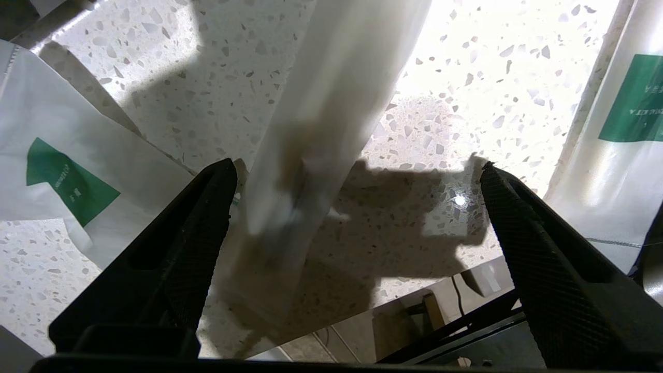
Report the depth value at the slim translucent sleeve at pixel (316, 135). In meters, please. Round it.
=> 0.13m
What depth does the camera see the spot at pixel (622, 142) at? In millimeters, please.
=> 118mm
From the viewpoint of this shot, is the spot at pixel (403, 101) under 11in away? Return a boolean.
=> true
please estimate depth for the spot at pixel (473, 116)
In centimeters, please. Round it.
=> 13cm
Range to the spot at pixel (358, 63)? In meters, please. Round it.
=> 0.12m
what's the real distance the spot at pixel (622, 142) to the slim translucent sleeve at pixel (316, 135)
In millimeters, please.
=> 109mm
